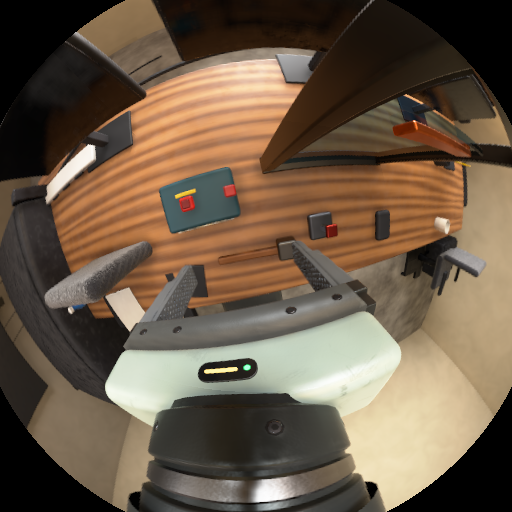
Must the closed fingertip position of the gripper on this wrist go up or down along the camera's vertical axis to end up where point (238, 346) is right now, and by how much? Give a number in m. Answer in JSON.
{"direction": "down", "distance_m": 0.023}

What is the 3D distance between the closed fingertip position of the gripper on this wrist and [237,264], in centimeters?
48.0

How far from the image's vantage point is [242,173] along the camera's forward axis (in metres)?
0.546

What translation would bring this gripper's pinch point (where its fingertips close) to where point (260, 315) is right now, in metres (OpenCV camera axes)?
(0.016, 0.016, -0.117)

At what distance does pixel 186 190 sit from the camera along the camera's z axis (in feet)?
1.533

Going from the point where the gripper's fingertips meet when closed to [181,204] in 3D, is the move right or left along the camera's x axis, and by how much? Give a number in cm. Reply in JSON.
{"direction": "left", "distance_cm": 20.3}

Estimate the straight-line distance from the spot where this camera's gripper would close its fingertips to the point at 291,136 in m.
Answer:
0.185

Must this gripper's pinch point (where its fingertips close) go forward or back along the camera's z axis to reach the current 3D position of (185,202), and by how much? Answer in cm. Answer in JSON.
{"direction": "forward", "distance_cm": 27.1}

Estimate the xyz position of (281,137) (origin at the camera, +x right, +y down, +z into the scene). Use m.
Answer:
(0.042, -0.196, 0.238)

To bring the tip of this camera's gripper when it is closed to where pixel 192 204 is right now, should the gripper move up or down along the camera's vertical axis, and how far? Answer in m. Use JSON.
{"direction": "up", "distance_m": 0.159}

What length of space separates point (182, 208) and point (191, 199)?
0.037m

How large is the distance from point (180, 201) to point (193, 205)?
0.042 meters

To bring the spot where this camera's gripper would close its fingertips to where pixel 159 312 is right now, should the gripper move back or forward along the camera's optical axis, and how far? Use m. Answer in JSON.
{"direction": "back", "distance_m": 0.083}

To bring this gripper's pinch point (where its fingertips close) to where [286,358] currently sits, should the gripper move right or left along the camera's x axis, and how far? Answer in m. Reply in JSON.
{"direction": "right", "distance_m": 0.024}

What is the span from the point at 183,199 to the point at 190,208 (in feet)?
0.115

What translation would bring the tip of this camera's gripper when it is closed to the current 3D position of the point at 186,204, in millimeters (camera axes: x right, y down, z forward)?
(-186, -157, 273)

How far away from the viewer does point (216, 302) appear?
0.714 metres

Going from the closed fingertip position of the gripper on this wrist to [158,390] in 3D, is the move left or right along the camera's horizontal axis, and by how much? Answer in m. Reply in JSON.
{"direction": "left", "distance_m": 0.016}

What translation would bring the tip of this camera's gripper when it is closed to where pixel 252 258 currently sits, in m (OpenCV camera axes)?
(0.002, 0.001, 0.430)

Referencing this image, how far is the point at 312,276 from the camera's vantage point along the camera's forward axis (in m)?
0.130
